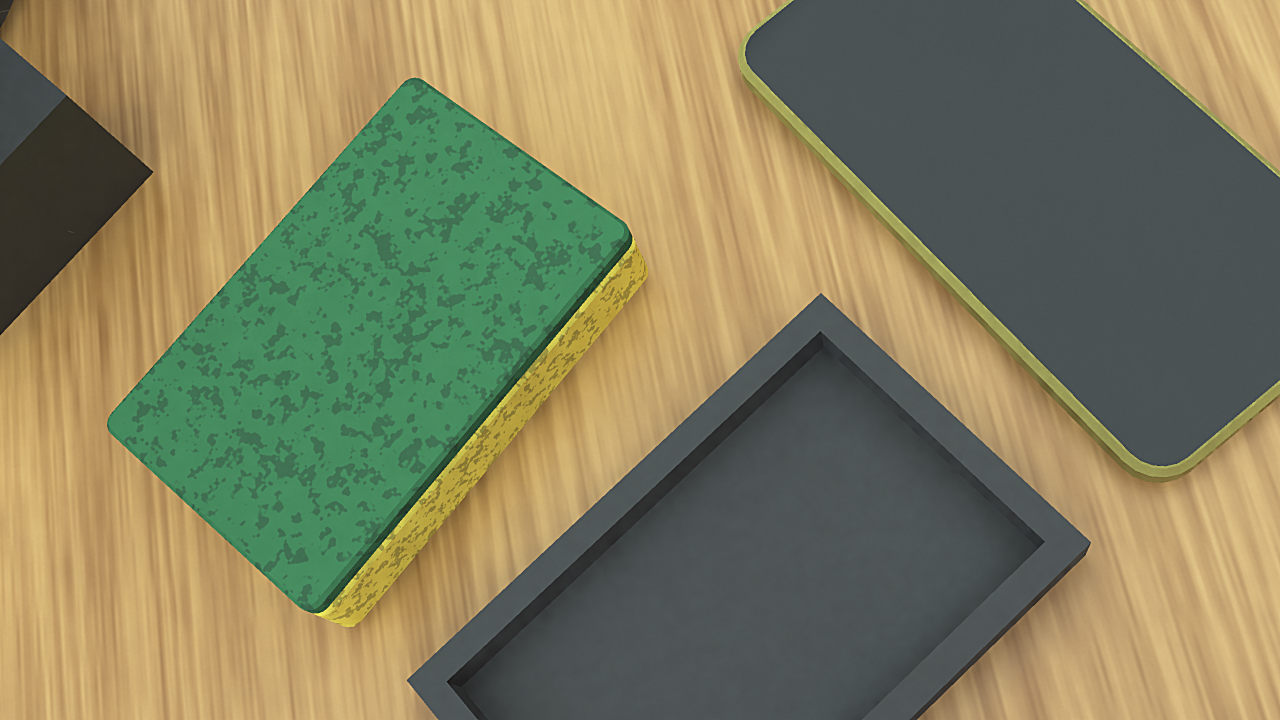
Camera-to-spot at (328, 493) range (metres)? Just the number. Answer: 0.330
Camera-to-tray at (772, 559) range (metres)? Just the number. Answer: 0.330
Camera-to-spot at (671, 324) range (metres)? Just the number. Answer: 0.356
Camera-to-sponge at (380, 351) range (metres)? Just the number. Answer: 0.339
